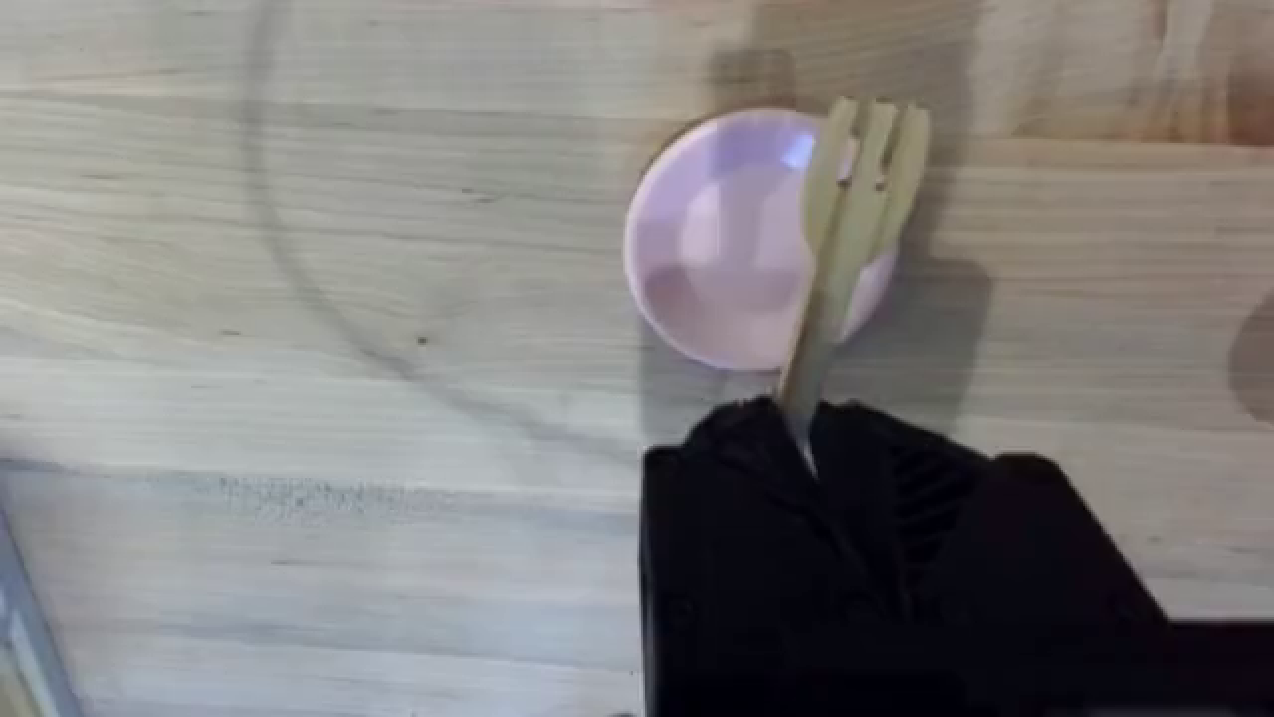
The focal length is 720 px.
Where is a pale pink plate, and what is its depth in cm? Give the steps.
Pixel: (719, 261)
Endpoints: (716, 367), (723, 116)
Size in pixels = √((723 - 716)² + (367 - 116)²) = 251 px
True size ≈ 7.6 cm
Depth = focal length × true size / size in pixels = 720 × 7.6 / 251 = 21.8 cm
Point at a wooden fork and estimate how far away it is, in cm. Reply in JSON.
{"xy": [856, 208], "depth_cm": 18.4}
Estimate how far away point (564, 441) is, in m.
0.261
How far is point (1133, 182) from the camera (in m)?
0.208
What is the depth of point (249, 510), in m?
0.286
